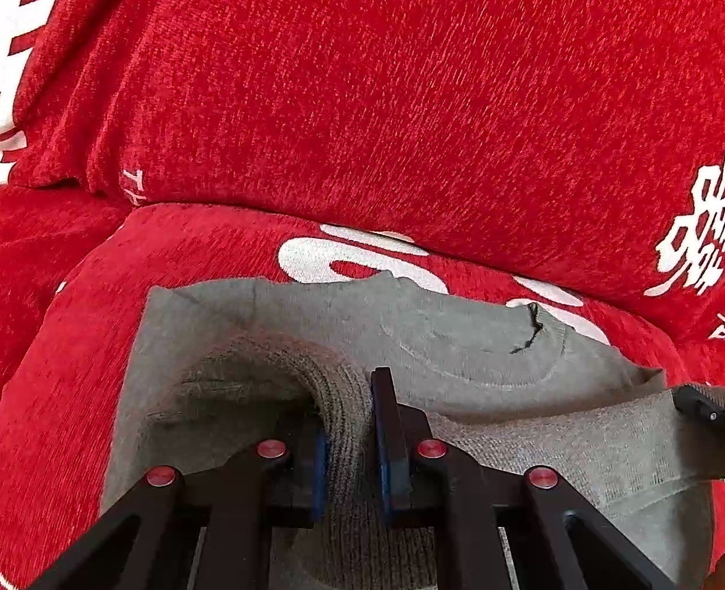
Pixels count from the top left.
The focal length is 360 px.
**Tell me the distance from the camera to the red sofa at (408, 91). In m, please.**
about 0.202 m

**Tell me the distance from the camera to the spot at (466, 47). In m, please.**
about 0.184 m

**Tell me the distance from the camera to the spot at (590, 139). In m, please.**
about 0.214 m

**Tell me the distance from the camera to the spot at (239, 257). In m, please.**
about 0.256 m

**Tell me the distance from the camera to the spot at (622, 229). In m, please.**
about 0.258 m

